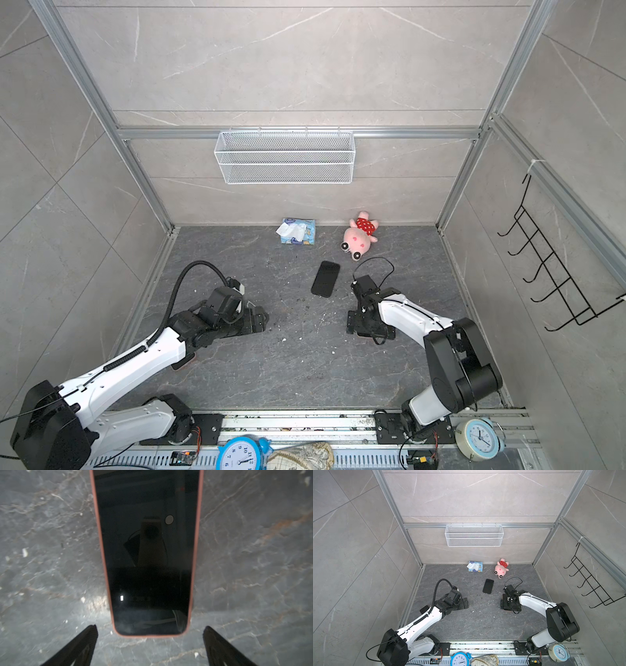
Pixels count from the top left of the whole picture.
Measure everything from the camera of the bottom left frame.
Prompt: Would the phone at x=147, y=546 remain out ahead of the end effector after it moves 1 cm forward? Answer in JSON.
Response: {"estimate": true}

